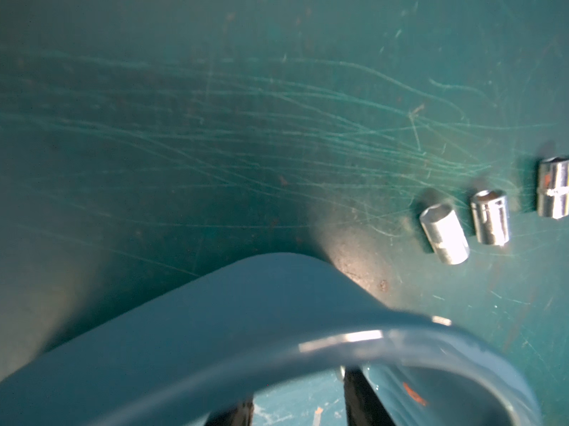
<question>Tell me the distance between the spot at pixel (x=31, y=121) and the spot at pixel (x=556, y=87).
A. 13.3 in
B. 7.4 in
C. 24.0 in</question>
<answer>B. 7.4 in</answer>
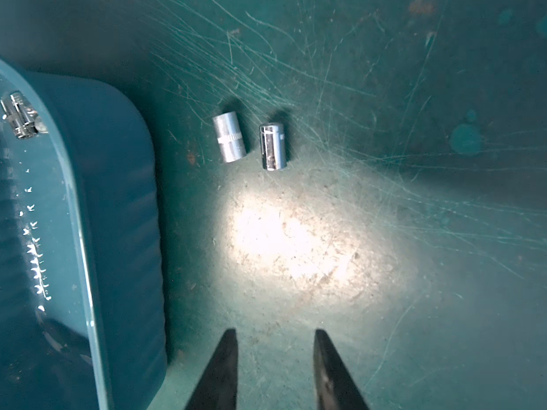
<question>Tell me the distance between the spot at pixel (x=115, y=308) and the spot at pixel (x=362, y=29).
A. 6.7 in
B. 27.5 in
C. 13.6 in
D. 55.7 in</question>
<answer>A. 6.7 in</answer>
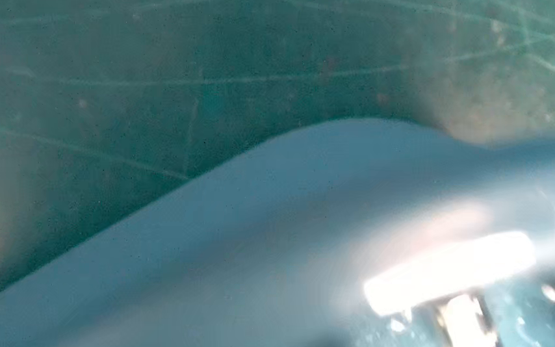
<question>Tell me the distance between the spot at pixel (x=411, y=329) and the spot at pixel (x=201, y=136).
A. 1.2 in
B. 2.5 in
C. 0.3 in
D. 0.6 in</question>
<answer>B. 2.5 in</answer>
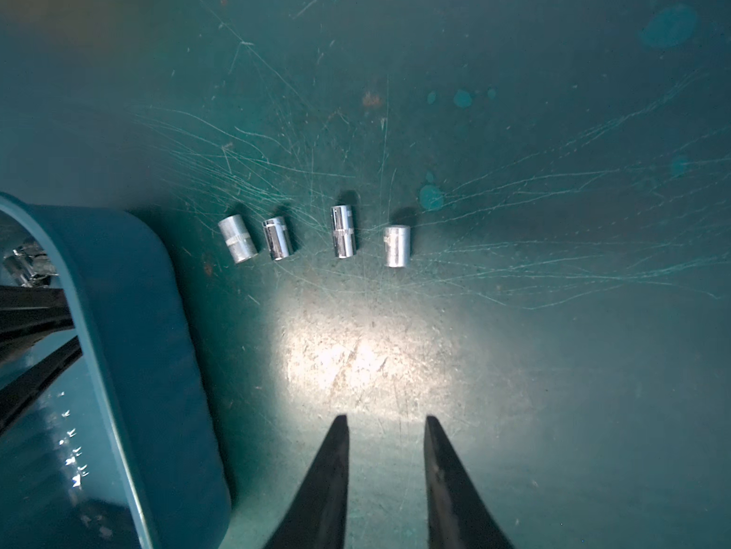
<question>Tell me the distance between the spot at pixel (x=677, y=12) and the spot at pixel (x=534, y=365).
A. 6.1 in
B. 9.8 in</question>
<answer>A. 6.1 in</answer>
